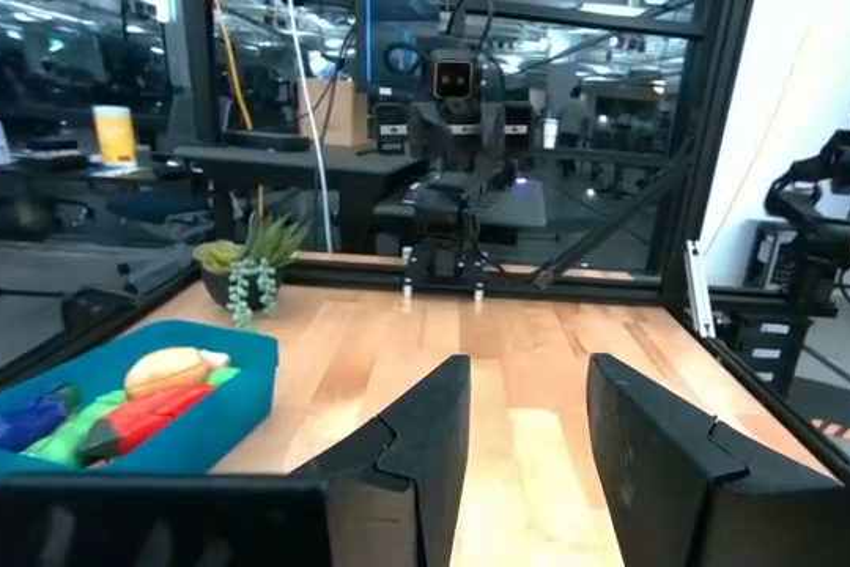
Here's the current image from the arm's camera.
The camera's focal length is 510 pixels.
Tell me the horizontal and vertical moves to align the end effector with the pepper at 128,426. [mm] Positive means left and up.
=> +244, -141
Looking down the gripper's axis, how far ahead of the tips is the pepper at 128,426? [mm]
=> 182
